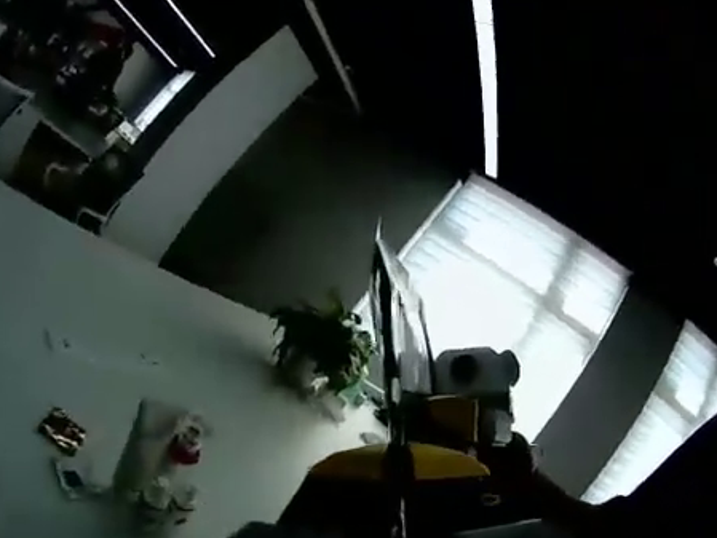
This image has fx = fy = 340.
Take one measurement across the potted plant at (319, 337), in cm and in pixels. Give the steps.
Real size: about 32.7 cm
Opposite edges: (312, 306), (334, 392)
Size in the image = sqrt((334 - 312)^2 + (392 - 306)^2) = 89 px
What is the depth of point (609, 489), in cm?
189.8
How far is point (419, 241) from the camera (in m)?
2.891
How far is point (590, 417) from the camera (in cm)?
208.7
